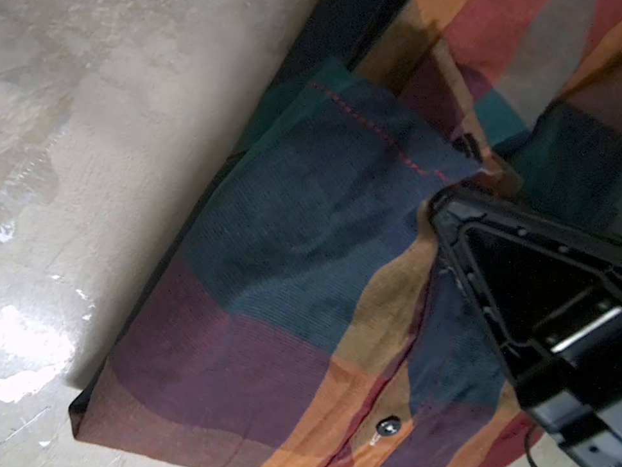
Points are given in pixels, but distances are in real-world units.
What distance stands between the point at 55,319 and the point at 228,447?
95mm

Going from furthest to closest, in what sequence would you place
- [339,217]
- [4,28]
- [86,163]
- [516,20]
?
1. [516,20]
2. [339,217]
3. [86,163]
4. [4,28]

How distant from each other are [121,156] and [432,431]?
0.724ft

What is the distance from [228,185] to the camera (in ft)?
0.514

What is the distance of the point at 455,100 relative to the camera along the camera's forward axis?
0.636 feet

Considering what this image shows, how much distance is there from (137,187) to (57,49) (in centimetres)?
5.0

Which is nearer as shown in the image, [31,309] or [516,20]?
[31,309]

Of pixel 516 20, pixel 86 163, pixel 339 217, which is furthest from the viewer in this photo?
pixel 516 20

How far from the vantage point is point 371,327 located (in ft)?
0.680

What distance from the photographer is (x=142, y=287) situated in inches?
6.77

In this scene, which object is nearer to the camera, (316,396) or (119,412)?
(119,412)

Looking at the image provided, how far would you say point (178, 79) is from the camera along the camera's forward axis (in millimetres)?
154

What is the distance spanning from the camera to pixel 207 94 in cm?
16.2

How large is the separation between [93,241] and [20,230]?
0.027 m

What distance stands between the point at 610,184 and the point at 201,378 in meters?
0.238

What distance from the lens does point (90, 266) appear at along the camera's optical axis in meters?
0.156

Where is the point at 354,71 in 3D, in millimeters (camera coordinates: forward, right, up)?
(169, 13, 53)

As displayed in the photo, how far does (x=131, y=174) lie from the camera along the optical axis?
0.155 meters

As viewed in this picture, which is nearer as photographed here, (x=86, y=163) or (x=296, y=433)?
(x=86, y=163)

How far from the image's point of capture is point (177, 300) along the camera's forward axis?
15.3 cm

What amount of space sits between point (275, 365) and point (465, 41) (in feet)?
0.452

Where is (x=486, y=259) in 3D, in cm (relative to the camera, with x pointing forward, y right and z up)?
(20.7, 7.1, -1.1)

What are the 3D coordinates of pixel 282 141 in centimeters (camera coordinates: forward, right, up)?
(15.9, -1.2, 3.0)
